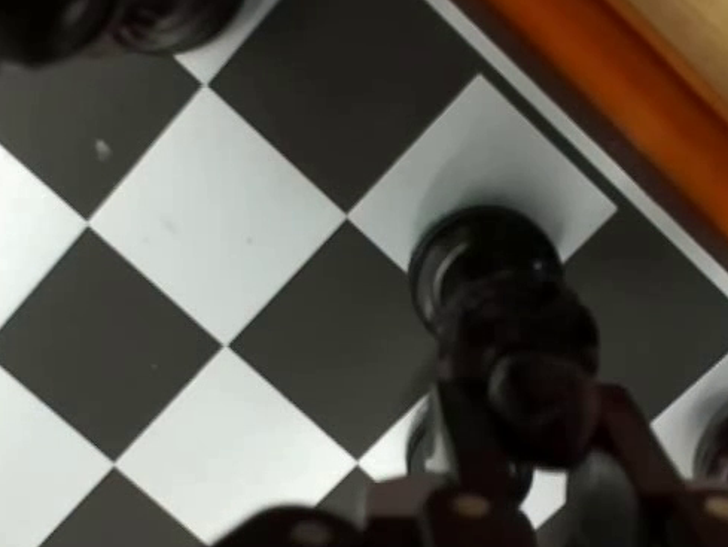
Of the pair point [624, 497] and point [497, 136], the one farther out is point [497, 136].
The z-distance from the camera to point [18, 216] is 23.5 centimetres.
The scene depth at point [685, 81] is 22.8 centimetres.
Measured from the camera, point [197, 5] is 18.8 centimetres away.
Point [18, 216] and point [459, 70] sit about 9.9 centimetres from each other.
The estimated depth of point [459, 70] from the camera is 22.4 centimetres.
